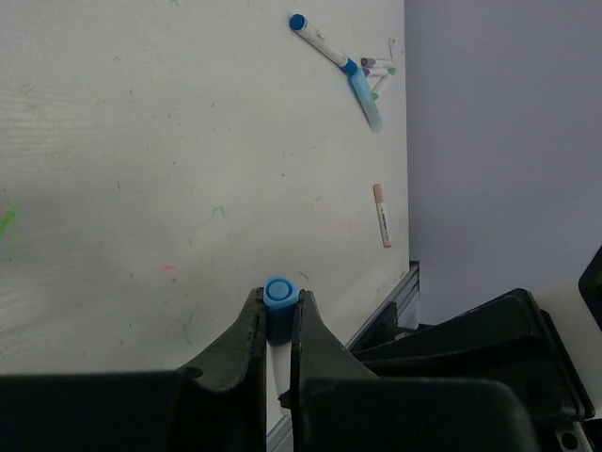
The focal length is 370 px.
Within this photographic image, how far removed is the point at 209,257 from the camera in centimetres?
28.0

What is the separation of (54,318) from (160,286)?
66 mm

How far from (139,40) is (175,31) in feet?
0.105

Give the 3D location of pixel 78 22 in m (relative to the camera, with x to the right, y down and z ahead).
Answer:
(-0.120, -0.109, 0.190)

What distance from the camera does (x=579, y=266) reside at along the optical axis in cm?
69.0

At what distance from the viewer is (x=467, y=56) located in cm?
70.0

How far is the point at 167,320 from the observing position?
24.8 centimetres

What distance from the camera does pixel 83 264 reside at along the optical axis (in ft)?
0.649

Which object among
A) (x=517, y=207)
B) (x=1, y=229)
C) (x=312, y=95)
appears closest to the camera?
(x=1, y=229)

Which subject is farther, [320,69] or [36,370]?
[320,69]

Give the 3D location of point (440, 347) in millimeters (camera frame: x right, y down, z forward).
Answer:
(67, 59, 183)

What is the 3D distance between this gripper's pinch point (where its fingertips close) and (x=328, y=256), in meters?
0.312

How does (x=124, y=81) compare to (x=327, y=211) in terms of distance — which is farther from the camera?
(x=327, y=211)

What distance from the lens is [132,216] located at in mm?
222

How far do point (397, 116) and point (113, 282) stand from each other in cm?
60.1

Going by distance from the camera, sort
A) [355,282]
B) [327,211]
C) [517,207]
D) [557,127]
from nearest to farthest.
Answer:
[327,211] → [355,282] → [557,127] → [517,207]

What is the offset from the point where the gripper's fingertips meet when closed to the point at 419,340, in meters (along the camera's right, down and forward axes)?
(0.066, 0.033, 0.041)

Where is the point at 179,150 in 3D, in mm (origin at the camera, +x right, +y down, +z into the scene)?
(-88, -54, 251)

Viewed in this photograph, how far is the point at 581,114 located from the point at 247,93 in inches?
24.82

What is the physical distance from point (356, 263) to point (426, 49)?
48.5 cm

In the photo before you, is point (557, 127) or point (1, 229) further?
point (557, 127)

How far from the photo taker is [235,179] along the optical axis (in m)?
0.303

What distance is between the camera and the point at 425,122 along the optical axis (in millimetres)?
765

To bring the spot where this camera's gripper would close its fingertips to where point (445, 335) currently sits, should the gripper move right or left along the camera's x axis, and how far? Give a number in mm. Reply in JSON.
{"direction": "right", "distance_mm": 79}

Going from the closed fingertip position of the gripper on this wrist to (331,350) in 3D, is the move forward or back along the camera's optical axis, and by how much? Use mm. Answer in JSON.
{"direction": "back", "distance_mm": 65}

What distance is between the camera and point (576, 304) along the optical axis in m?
0.165

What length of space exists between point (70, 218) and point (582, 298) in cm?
25.3
